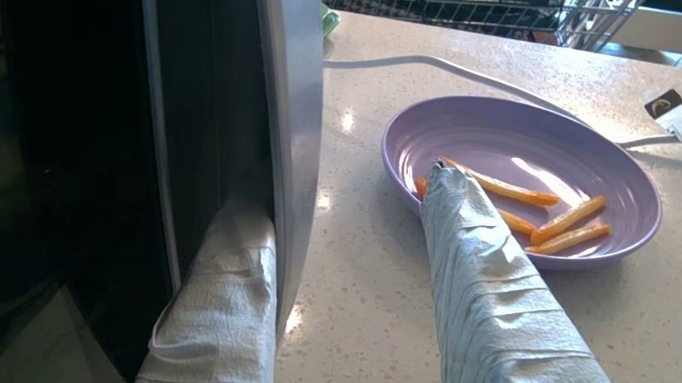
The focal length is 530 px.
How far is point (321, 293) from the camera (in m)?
0.33
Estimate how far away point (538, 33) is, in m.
1.01
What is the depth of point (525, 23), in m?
1.00
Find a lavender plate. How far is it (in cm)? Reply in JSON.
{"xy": [523, 144], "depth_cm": 43.6}
